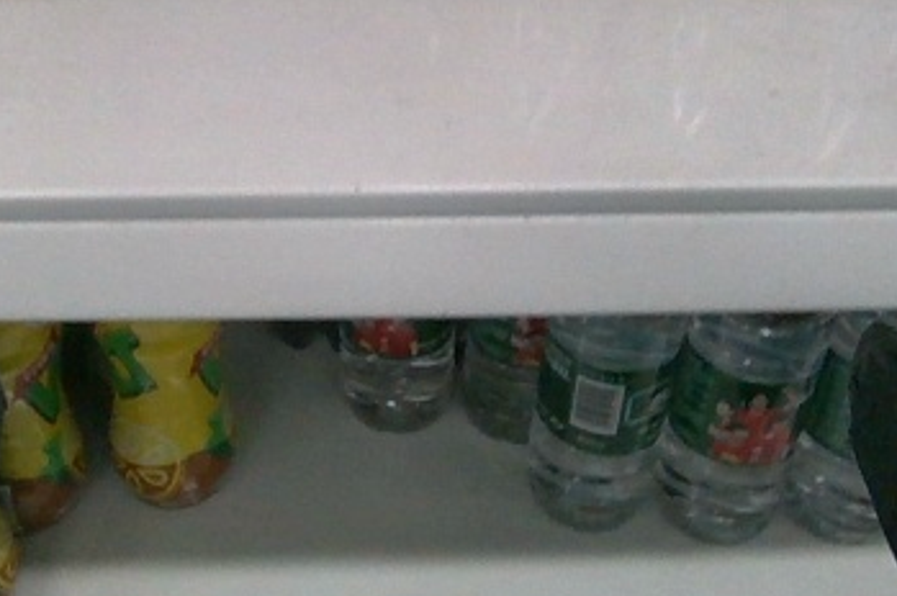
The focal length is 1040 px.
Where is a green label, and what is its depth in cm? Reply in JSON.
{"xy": [733, 420], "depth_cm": 48.2}
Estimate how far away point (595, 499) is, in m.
0.523
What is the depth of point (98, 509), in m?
0.554
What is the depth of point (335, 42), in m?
0.357
